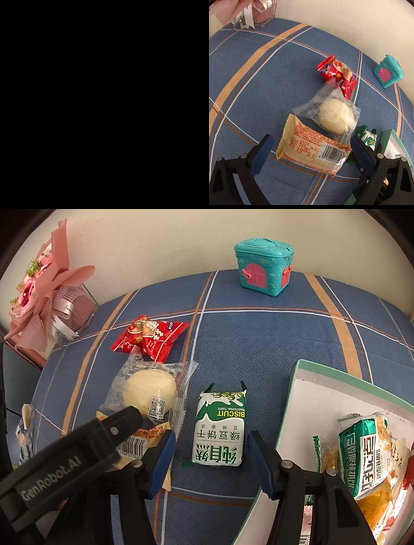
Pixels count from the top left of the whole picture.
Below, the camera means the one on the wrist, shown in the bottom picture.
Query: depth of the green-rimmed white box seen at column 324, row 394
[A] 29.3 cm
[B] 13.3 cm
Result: B
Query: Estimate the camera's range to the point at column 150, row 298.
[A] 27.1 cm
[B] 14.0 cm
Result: A
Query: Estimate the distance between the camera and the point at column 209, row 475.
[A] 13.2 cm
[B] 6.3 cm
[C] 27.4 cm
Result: A
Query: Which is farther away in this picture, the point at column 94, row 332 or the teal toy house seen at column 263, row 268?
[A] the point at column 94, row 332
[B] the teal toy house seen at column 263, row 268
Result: A
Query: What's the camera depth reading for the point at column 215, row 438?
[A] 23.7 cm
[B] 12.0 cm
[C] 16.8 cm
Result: B
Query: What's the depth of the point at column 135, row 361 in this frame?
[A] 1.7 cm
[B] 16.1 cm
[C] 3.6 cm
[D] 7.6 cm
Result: B
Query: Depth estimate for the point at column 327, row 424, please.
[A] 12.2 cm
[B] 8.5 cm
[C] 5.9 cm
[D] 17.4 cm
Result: A
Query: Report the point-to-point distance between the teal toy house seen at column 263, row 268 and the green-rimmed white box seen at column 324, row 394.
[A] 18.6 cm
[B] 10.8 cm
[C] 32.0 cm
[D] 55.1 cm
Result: A
